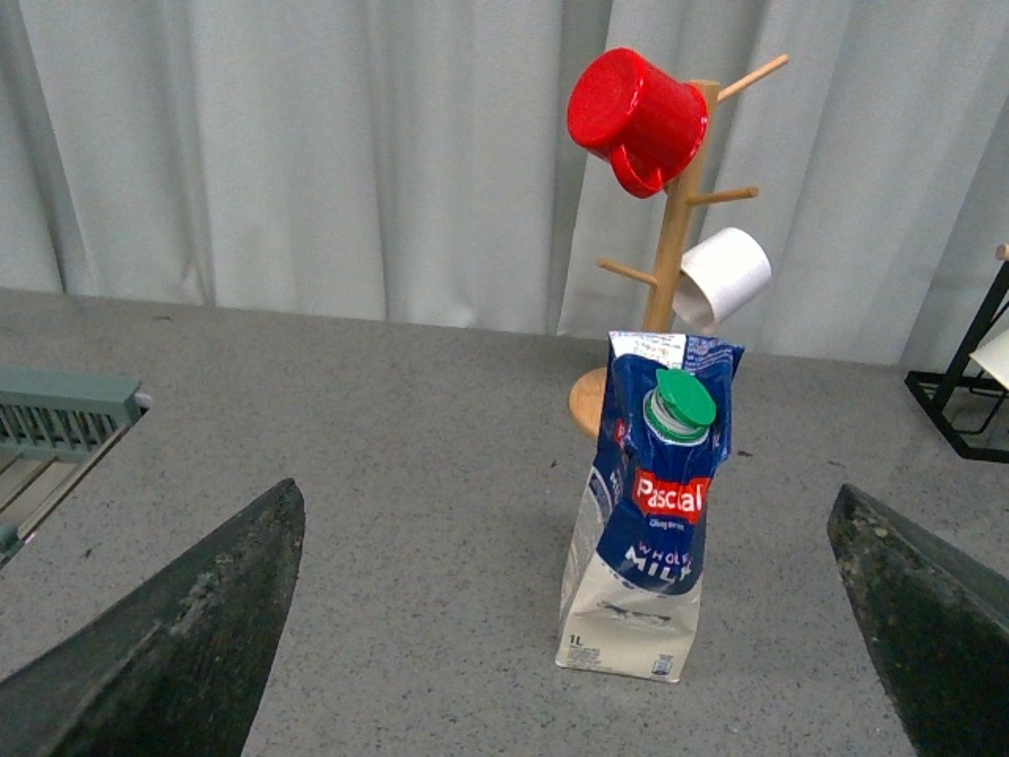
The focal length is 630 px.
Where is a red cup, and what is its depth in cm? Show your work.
Position in the image: (636, 117)
Edges: (587, 68), (687, 164)
Size in pixels = sqrt((687 - 587)**2 + (164 - 68)**2) = 139 px
True size ~ 9.3 cm
Depth = focal length * true size / size in pixels = 630 * 9.3 / 139 = 42.2 cm
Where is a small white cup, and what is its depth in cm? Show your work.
Position in the image: (722, 272)
Edges: (676, 312), (756, 243)
Size in pixels = sqrt((756 - 676)**2 + (312 - 243)**2) = 106 px
True size ~ 8.6 cm
Depth = focal length * true size / size in pixels = 630 * 8.6 / 106 = 51.1 cm
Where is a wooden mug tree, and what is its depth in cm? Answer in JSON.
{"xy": [685, 197], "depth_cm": 47.1}
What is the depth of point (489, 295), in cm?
70.5
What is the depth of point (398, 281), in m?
0.715
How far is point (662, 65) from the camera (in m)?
0.561
